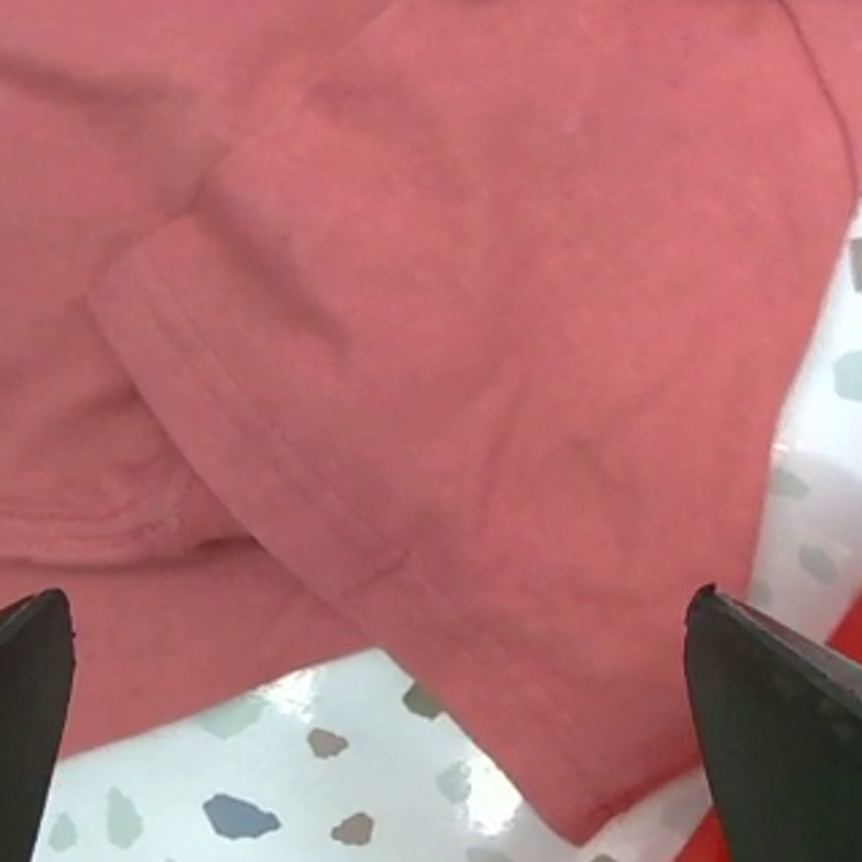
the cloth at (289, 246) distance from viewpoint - 10.4 inches
